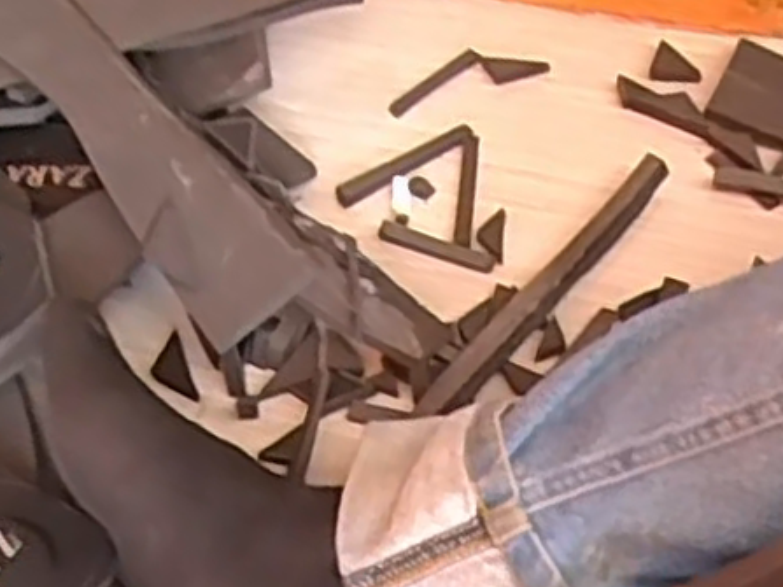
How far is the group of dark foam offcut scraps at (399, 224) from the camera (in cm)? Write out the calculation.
Edges: (336, 190), (501, 259)
True size ≈ 9.7 cm
Apparent size = √((501 − 336)² + (259 − 190)²) = 179 px
Focal length ≈ 1140 px
Depth = focal length × true size ÷ apparent size = 1140 × 9.7 ÷ 179 = 61.8 cm
